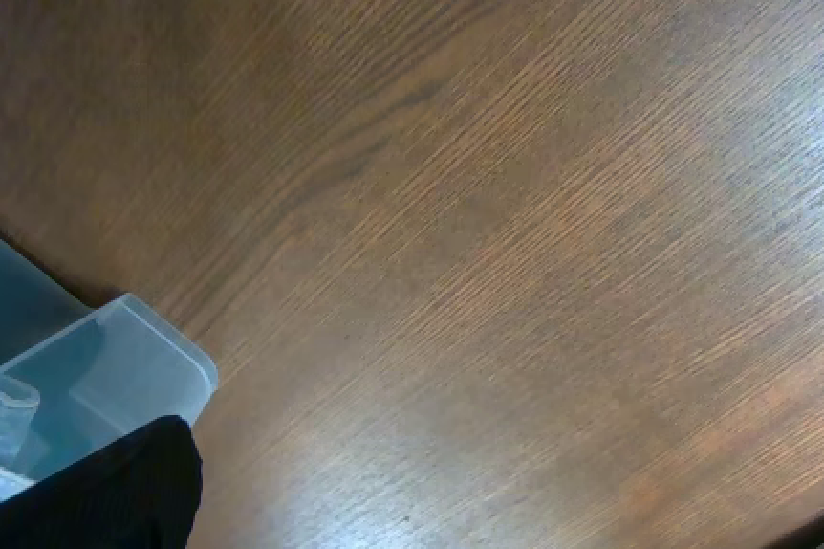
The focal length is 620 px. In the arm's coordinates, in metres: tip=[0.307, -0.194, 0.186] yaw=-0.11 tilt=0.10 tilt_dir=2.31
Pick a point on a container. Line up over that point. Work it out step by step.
Container: pixel (23, 414)
Going straight down, the gripper lands at: (526, 147)
Gap right in the image ≈ -0.209 m
Gap up in the image ≈ -0.104 m
Image right, in the arm's axes = (cos(yaw), sin(yaw)) = (cos(-0.11), sin(-0.11)) = (0.994, -0.110)
Image up, in the arm's axes = (-sin(yaw), cos(yaw)) = (0.110, 0.994)
Move = gap right × image right + gap up × image up = -0.209 × (0.994, -0.110) + (-0.104) × (0.110, 0.994) = (-0.219, -0.080) m
Goal = tip + move = (0.307, -0.194) + (-0.219, -0.080) = (0.088, -0.274) m
Length of the move = √((-0.219)² + (-0.080)²) = 0.233 m
Already lined up (within 0.02 m)? 0.233 ≥ 0.02, so no
